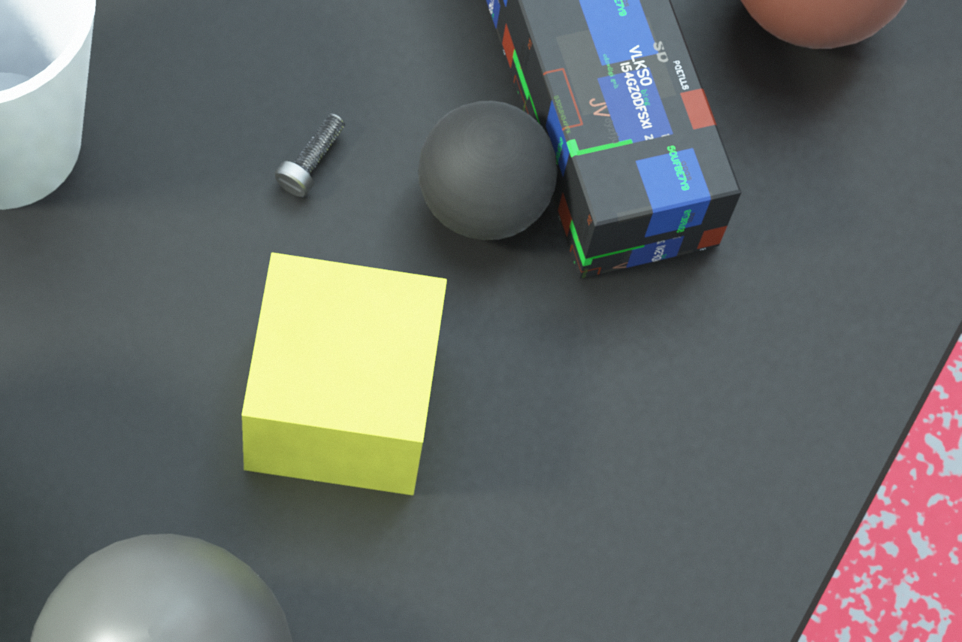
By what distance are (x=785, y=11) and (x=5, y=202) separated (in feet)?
0.763

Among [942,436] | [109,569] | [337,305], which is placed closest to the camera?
[109,569]

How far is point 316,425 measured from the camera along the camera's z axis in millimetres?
588

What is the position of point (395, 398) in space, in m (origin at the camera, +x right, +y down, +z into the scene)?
(-0.022, 0.020, 0.593)

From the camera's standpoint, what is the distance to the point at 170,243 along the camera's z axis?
65.2cm

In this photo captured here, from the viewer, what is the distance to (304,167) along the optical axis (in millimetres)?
656

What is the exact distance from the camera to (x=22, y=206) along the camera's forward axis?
2.140ft

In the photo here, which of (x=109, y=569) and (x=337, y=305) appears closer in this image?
(x=109, y=569)

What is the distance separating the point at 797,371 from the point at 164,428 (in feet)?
0.595

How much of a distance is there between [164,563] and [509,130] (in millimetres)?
162

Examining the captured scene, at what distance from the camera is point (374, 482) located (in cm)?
62.2

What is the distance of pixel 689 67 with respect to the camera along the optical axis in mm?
647

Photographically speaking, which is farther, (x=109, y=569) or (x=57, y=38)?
(x=57, y=38)

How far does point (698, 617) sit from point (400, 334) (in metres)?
0.114

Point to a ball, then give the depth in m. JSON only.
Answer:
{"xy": [487, 170], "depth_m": 0.627}

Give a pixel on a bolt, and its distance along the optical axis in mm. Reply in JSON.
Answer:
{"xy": [309, 158], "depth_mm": 657}

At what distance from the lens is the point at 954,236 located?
0.674 meters

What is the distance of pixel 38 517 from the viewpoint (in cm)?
61.6

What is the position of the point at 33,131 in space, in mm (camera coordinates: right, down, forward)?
(-120, -51, 604)
